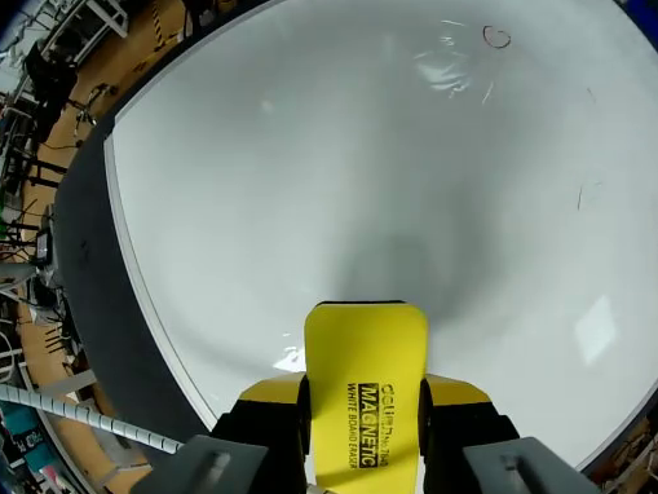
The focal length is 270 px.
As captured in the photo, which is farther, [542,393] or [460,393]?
[542,393]

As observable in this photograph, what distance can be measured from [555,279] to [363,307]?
0.148 metres

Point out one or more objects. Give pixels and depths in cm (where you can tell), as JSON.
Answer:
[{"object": "ring", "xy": [499, 38]}, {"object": "eraser", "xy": [365, 371], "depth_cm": 9.1}]

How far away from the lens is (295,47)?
182mm

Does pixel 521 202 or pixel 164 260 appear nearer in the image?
pixel 521 202

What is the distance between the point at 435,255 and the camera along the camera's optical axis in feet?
0.508

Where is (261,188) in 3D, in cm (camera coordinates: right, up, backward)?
(-4.5, 3.9, -17.6)

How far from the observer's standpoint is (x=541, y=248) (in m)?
0.142

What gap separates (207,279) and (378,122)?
15.8 cm

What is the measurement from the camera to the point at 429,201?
0.516 ft

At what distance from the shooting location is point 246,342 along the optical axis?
6.77 inches

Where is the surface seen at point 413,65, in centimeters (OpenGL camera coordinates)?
(5.7, 13.7, -16.4)

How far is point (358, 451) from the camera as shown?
0.086 meters

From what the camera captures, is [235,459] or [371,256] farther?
[371,256]

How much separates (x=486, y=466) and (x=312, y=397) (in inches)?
2.69

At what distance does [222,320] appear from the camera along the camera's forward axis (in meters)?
0.176

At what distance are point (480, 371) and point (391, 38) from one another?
259mm

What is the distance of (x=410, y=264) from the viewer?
0.157 m
